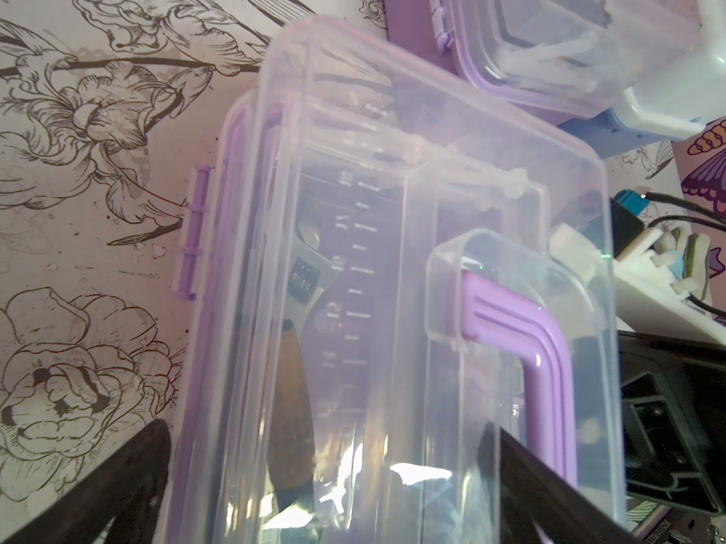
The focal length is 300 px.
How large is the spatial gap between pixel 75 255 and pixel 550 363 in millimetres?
218

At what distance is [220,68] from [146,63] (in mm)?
42

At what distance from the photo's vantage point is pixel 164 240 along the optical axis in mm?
161

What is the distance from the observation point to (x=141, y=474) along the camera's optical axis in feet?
0.245

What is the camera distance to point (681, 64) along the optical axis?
0.807 ft

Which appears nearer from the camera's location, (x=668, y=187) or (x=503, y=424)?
(x=503, y=424)

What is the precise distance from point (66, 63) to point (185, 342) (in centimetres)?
15.5

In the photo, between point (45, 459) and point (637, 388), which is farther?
point (637, 388)

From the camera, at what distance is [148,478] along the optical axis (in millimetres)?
78

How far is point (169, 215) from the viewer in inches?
6.42

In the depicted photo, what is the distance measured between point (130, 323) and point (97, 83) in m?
0.126

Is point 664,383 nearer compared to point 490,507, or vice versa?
point 490,507

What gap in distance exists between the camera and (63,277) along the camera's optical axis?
0.136 meters

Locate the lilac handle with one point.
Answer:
(530, 338)

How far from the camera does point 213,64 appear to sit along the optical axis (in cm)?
18.3

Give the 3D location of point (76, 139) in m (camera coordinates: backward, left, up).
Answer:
(-0.143, 0.153, 0.066)

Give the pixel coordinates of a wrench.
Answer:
(305, 291)

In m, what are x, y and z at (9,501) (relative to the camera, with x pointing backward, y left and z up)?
(-0.120, 0.159, -0.098)

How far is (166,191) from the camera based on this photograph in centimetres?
16.3
